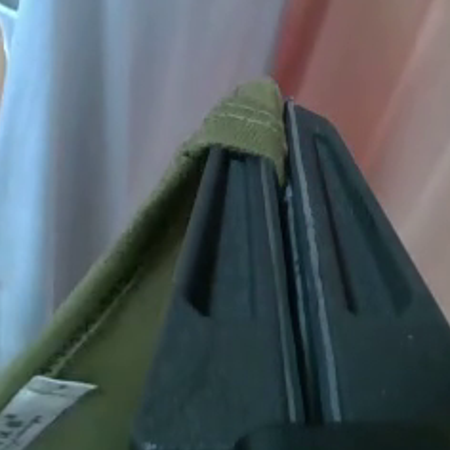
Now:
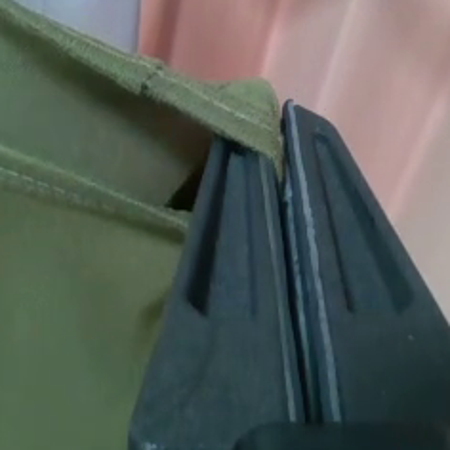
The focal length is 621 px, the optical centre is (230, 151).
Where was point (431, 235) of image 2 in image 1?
out of view
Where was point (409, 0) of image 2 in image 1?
out of view
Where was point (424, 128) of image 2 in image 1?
out of view
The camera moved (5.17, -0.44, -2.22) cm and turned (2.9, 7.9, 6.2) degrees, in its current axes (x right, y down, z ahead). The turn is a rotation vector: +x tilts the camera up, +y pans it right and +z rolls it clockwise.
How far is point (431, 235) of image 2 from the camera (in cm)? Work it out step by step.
In image 1: out of view, so can't triangulate
Estimated depth ≈ 56.7 cm
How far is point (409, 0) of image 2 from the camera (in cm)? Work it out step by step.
In image 1: out of view, so can't triangulate
Estimated depth ≈ 49.5 cm
